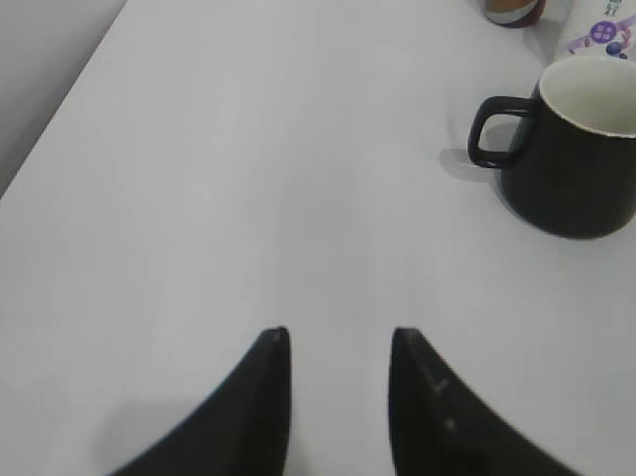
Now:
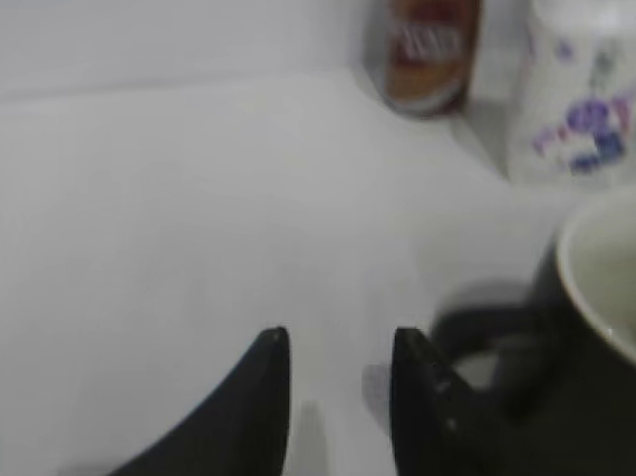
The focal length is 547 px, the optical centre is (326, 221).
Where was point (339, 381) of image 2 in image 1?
[428, 149]
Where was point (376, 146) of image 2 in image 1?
[471, 41]
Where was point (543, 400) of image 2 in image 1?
[524, 145]
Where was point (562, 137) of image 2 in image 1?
[587, 45]
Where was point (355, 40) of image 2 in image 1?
out of view
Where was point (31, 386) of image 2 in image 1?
[274, 129]
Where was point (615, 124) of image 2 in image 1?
[620, 39]
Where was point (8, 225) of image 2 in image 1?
[248, 57]
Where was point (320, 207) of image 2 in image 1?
[429, 71]
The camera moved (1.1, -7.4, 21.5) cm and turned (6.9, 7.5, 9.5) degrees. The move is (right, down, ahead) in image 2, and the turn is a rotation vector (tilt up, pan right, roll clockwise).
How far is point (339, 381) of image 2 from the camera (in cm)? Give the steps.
Match in image 1: (428, 149)
Lens distortion: small
Without the rotation = (428, 149) rotated by (-6.9, -7.5, -9.5) degrees = (347, 206)
Disparity in y = 206 - 381 = -175 px
Pixels from centre = 206 - 221 = -15 px
Depth = (focal length × move down - pixels from centre × move ahead) / disparity = (547 × (-7.4) - (-15) × 21.5) / (-175) = (-4047.8 - (-322.5)) / (-175) = -3725.3 / (-175) = 21.3 cm
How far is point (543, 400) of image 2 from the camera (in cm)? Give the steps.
Match in image 1: (524, 145)
Lens distortion: small
Without the rotation = (524, 145) rotated by (-6.9, -7.5, -9.5) degrees = (436, 188)
Disparity in y = 188 - 400 = -212 px
Pixels from centre = 188 - 221 = -33 px
Depth = (focal length × move down - pixels from centre × move ahead) / disparity = (547 × (-7.4) - (-33) × 21.5) / (-212) = (-4047.8 - (-709.5)) / (-212) = -3338.3 / (-212) = 15.7 cm
